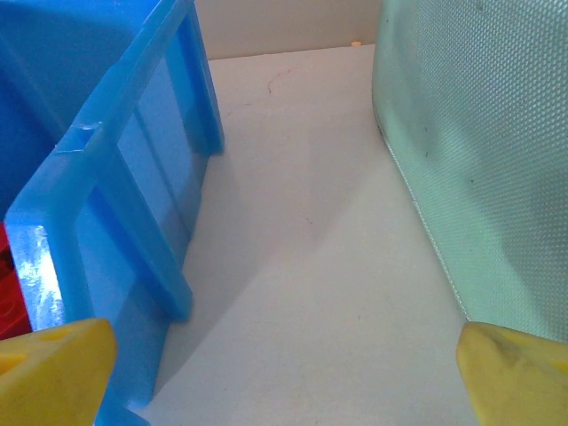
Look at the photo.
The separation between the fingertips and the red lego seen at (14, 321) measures 147 millimetres.
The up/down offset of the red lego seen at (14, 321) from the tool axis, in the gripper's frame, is 47 millimetres down.
